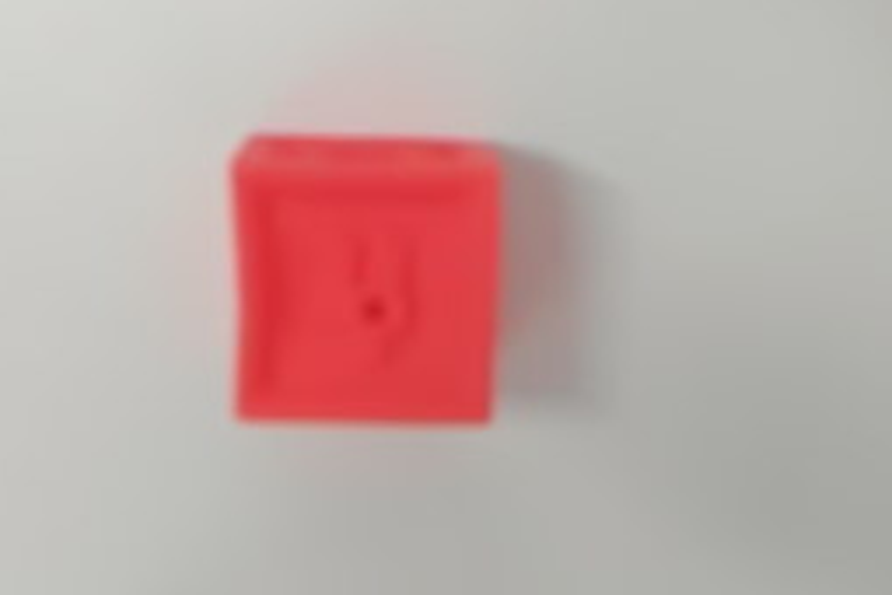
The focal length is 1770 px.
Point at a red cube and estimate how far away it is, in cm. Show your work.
Location: (365, 232)
Edges: (239, 280), (498, 280)
Size in pixels = 498 - 239 = 259 px
Actual size ≈ 5.2 cm
Depth = focal length × actual size / size in pixels = 1770 × 5.2 / 259 = 35.5 cm
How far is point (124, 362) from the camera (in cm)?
41.4
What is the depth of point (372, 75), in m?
0.40
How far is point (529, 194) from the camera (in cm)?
40.4
